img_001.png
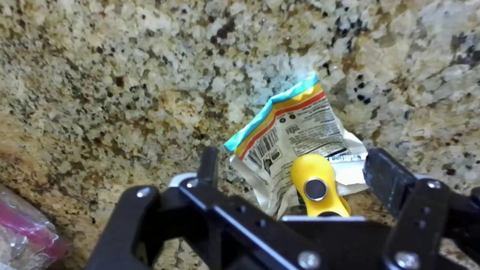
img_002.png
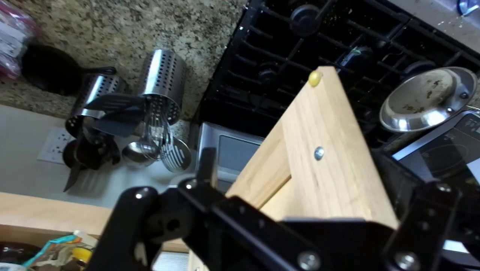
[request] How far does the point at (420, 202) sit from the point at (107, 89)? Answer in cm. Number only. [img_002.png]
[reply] 80.1
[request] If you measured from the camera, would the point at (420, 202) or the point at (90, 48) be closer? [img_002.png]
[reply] point at (420, 202)
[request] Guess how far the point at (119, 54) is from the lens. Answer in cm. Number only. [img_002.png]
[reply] 75.5
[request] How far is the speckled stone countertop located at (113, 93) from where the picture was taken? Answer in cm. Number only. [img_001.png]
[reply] 22.7
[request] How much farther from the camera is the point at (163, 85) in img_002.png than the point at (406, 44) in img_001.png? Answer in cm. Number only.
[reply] 47.8
